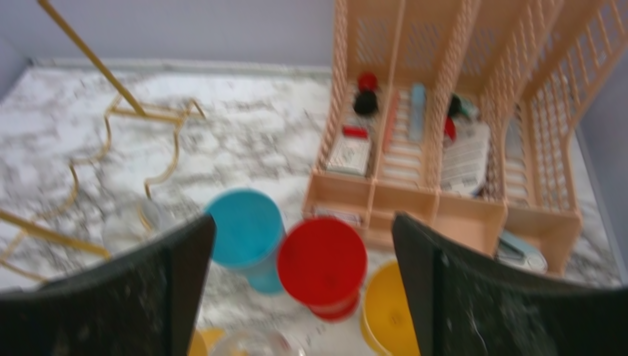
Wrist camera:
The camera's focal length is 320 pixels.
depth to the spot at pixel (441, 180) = 18.5 inches
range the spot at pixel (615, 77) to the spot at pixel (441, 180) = 13.3 inches
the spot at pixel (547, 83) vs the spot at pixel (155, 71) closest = The spot at pixel (547, 83)
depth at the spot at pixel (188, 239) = 4.7 inches
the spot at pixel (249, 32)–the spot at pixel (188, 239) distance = 22.6 inches
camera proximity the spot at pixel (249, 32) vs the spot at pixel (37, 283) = The spot at pixel (37, 283)
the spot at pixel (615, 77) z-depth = 20.0 inches
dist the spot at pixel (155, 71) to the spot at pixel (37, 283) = 17.4 inches
